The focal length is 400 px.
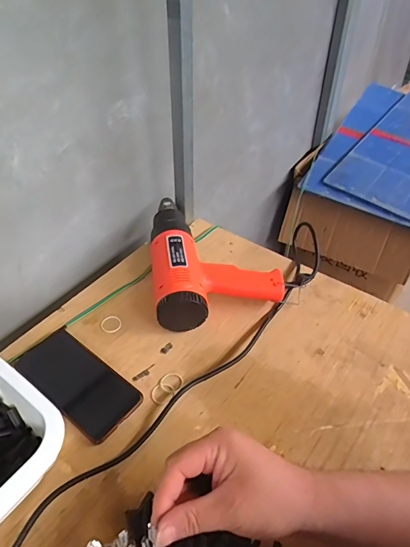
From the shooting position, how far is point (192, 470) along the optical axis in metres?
0.327

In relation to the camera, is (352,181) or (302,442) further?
(352,181)

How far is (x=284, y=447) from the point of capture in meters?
0.457

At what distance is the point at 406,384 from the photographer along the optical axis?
1.688 feet

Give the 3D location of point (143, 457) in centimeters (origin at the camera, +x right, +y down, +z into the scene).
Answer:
(-6.7, 20.2, 43.9)

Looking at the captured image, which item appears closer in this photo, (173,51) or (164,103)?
(173,51)

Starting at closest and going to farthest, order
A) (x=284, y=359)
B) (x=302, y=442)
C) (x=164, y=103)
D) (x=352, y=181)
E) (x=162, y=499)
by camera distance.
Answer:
(x=162, y=499) < (x=302, y=442) < (x=284, y=359) < (x=164, y=103) < (x=352, y=181)

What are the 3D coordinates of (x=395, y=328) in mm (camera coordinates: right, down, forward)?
(279, 80, 585)

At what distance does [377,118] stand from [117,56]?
1.497 meters

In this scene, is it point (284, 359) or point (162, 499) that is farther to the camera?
point (284, 359)

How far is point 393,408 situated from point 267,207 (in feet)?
3.190

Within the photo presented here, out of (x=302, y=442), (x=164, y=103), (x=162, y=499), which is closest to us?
(x=162, y=499)

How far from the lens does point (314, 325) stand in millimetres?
585

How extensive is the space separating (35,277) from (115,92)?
0.316 meters

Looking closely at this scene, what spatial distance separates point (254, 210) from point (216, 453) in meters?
1.019

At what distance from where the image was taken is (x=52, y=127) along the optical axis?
55.5 centimetres

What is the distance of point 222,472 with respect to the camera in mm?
325

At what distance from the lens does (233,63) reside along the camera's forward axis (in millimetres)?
866

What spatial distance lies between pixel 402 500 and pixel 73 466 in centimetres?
32.7

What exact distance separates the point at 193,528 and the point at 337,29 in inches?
59.13

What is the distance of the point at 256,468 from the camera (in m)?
0.327

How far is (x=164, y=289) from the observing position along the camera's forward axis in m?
0.544

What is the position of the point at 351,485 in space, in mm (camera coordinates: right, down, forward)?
(123, 178, 336)
